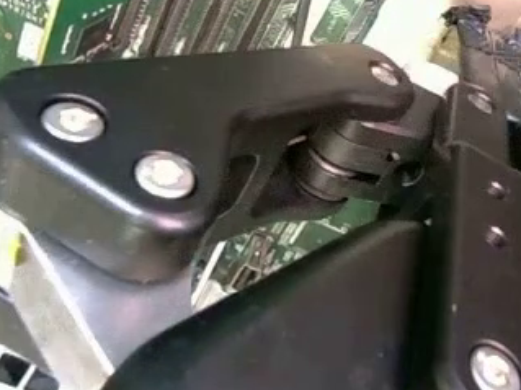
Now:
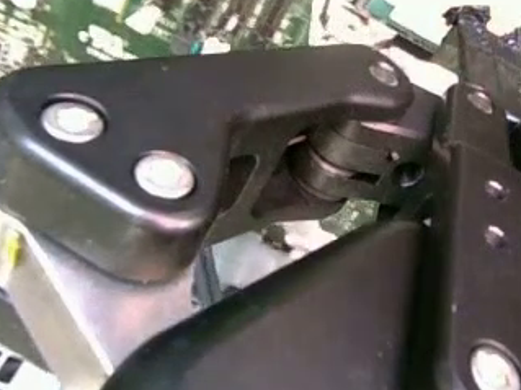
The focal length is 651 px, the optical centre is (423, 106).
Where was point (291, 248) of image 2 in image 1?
hidden
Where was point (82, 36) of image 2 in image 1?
hidden
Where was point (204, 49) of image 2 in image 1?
hidden
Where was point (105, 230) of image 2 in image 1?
on the gripper
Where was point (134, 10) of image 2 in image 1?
hidden
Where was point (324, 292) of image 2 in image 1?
on the gripper
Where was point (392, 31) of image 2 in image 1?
hidden
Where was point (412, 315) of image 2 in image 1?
on the gripper
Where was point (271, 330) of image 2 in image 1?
on the gripper
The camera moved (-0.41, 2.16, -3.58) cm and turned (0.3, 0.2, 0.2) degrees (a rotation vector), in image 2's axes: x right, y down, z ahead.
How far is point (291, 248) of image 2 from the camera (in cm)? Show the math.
Same point in image 1: hidden, so can't triangulate
Depth by eye ≈ 27.6 cm
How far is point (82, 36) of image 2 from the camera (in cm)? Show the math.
Same point in image 1: hidden, so can't triangulate
Depth by eye ≈ 22.2 cm
